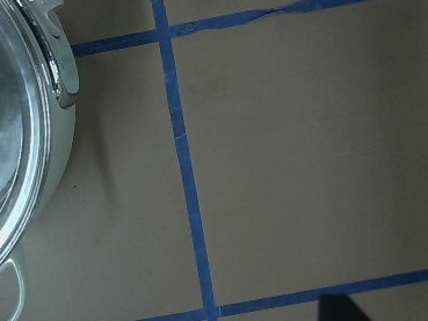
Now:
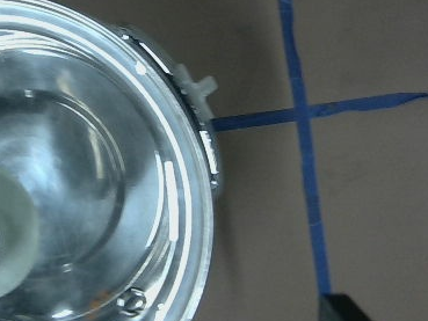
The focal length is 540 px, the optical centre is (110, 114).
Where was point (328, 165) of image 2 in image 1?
[190, 81]
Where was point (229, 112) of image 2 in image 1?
[96, 37]
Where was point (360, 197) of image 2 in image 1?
[219, 109]
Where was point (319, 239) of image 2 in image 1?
[185, 150]
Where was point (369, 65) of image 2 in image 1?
out of view
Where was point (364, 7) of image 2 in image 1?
out of view
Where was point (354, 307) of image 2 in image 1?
on the gripper
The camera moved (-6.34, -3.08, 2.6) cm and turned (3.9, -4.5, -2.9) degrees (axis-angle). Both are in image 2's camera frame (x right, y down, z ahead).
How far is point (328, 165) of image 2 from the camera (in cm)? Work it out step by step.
Match in image 1: (190, 81)
Lens distortion: small
Without the rotation = (190, 81) rotated by (-3.9, 4.5, 2.9) degrees = (234, 123)
Disparity in x = 234 − 328 = -94 px
Pixels from centre = 234 − 110 = 124 px
Depth = (focal length × move right − pixels from centre × move ahead) / disparity = (540 × (-6.34) − 124 × 2.6) / (-94) = (-3423.6 − 322.4) / (-94) = -3746 / (-94) = 39.9 cm
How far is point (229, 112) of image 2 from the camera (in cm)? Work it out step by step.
Match in image 1: (96, 37)
Lens distortion: small
Without the rotation = (96, 37) rotated by (-3.9, 4.5, 2.9) degrees = (141, 75)
Disparity in x = 141 − 229 = -88 px
Pixels from centre = 141 − 110 = 31 px
Depth = (focal length × move right − pixels from centre × move ahead) / disparity = (540 × (-6.34) − 31 × 2.6) / (-88) = (-3423.6 − 80.6) / (-88) = -3504.2 / (-88) = 39.8 cm
